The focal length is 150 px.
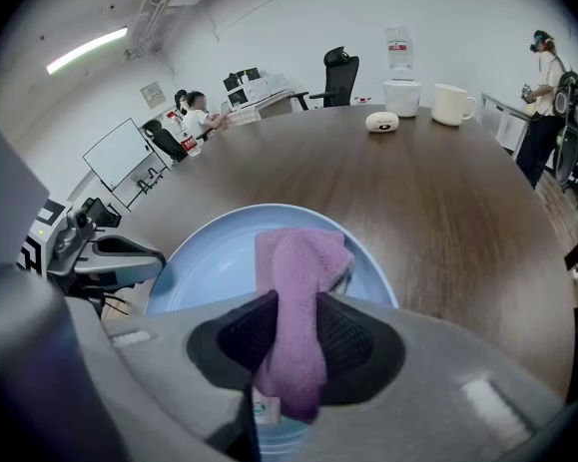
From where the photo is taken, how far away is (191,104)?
52.17 inches

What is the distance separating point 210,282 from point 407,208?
255 millimetres

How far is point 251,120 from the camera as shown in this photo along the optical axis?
153.5cm

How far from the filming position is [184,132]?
1.714ft

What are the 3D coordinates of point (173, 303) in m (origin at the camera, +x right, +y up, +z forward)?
(-0.148, -0.096, 0.160)

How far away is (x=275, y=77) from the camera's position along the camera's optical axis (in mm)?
1560

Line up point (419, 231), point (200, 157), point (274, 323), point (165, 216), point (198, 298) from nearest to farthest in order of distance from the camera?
1. point (274, 323)
2. point (419, 231)
3. point (198, 298)
4. point (165, 216)
5. point (200, 157)

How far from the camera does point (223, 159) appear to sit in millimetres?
426

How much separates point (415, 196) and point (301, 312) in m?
0.19

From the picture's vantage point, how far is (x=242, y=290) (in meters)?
0.15

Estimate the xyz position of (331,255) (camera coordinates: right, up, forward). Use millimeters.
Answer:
(33, -20, 114)

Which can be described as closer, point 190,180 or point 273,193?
point 273,193

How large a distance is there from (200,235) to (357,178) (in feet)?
0.77

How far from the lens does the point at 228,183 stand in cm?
31.1

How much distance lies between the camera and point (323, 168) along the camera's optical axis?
0.24 meters

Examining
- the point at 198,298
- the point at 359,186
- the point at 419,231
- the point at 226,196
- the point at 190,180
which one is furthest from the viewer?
the point at 190,180

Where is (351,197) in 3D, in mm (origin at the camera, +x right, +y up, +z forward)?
(82, 44, 185)

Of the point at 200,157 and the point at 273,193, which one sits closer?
the point at 273,193

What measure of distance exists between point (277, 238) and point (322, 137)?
30.8cm

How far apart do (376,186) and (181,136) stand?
78.9cm

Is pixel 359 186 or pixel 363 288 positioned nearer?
pixel 363 288

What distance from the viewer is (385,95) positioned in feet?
0.90

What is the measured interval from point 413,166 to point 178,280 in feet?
1.25
